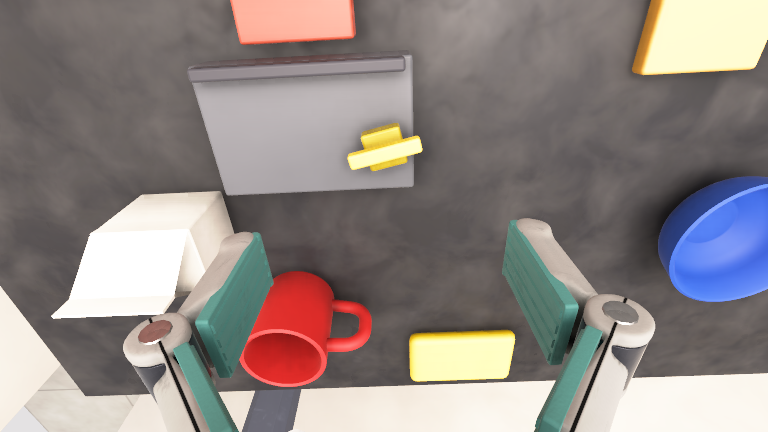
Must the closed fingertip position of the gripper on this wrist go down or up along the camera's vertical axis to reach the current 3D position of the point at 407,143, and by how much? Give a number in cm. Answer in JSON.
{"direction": "up", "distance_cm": 6.0}

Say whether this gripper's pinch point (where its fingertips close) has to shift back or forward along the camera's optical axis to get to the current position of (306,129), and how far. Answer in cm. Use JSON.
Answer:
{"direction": "forward", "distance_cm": 10.5}

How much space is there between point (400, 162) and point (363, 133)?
3.1 centimetres

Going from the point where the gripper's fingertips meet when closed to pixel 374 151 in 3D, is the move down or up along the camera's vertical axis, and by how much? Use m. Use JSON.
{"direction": "up", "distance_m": 0.056}

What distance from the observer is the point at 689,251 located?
1.032 feet

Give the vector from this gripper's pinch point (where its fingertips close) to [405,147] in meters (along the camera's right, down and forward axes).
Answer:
(0.013, -0.058, 0.089)

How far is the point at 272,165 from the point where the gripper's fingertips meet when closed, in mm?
152

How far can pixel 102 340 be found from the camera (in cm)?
38.5

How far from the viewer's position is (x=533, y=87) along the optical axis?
0.255m

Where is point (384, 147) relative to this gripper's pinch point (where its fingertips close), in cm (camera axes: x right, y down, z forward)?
(0.0, -5.8, 9.0)

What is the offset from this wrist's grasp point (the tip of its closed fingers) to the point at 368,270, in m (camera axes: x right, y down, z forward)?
(-0.015, 0.037, 0.202)

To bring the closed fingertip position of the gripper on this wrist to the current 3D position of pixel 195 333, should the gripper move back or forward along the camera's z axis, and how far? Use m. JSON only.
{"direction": "back", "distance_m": 0.034}

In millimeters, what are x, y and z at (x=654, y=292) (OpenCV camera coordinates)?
(266, 75, 352)

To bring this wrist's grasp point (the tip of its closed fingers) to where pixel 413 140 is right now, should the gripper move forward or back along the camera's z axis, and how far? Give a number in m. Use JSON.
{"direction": "forward", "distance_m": 0.087}

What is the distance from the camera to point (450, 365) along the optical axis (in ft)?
1.260

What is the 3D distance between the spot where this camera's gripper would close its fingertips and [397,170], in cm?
13.0

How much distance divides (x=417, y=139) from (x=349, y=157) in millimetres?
44

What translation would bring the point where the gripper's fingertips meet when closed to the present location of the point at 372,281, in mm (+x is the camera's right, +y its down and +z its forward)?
(-12, 48, 209)

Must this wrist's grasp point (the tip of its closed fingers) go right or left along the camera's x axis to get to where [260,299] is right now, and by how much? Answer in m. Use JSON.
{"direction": "left", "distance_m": 0.045}

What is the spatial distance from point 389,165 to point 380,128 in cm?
2.5
